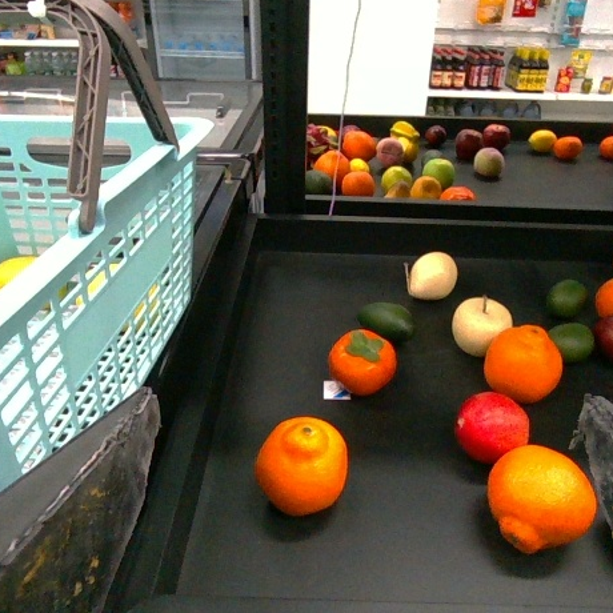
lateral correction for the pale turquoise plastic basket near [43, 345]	Left
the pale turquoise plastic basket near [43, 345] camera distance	28.3cm
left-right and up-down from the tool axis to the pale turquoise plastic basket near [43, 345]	Left by 15.8cm, then down by 9.4cm
